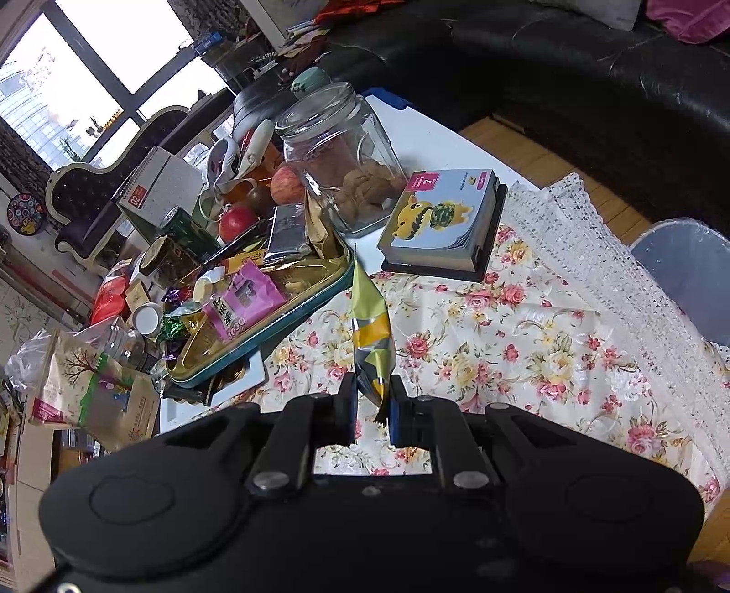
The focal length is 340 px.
(1) Check whether the distance from the camera to the spot at x=211, y=383 is below 70 cm.
Solution: Yes
(2) The spot at x=551, y=36 or the small cartoon book seen at x=442, y=219: which one is nearer the camera?
Solution: The small cartoon book seen at x=442, y=219
(3) Range to the pink packet seen at x=241, y=305?
Solution: 39.2 cm
(4) What distance separates the spot at x=241, y=44 from the camera?
Solution: 145.3 cm
(5) Of the spot at x=213, y=409 and the spot at x=526, y=349, which has the smaller depth?
Solution: The spot at x=526, y=349
(6) What's the length of the vector from the small cartoon book seen at x=442, y=219 to the pink packet seen at x=241, y=305?
Solution: 25.5 cm
(7) What distance separates the spot at x=589, y=202 from the camera?
Solution: 31.4 cm
